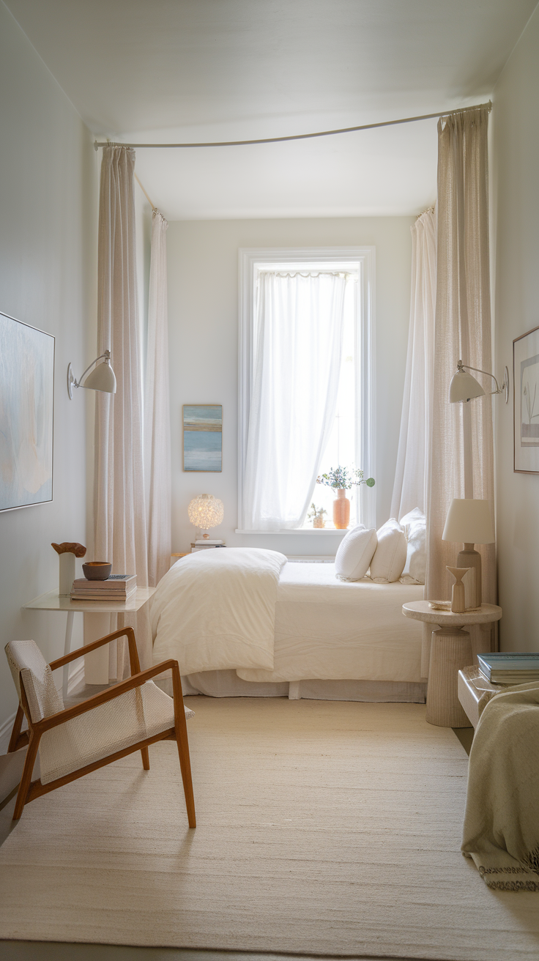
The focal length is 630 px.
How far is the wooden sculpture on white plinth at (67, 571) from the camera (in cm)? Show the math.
Edges: (61, 542), (69, 594)
Physical size ≈ 25.2 cm
Size in the image = √((69 - 61)² + (594 - 542)²) = 53 px
Distance from the camera = focal length · physical size / size in the image = 630 · 25.2 / 53 = 299.5 cm
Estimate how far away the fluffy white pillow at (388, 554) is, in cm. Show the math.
Edges: (394, 518), (381, 582)
Physical size ≈ 37.3 cm
Size in the image = √((394 - 381)² + (582 - 518)²) = 65 px
Distance from the camera = focal length · physical size / size in the image = 630 · 37.3 / 65 = 361.5 cm
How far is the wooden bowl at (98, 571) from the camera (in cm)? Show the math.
Edges: (82, 569), (111, 569)
Physical size ≈ 13.8 cm
Size in the image = 111 - 82 = 29 px
Distance from the camera = focal length · physical size / size in the image = 630 · 13.8 / 29 = 299.8 cm
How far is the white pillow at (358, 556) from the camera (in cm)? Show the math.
Edges: (363, 526), (341, 580)
Physical size ≈ 33.6 cm
Size in the image = √((363 - 341)² + (580 - 526)²) = 58 px
Distance from the camera = focal length · physical size / size in the image = 630 · 33.6 / 58 = 365.0 cm
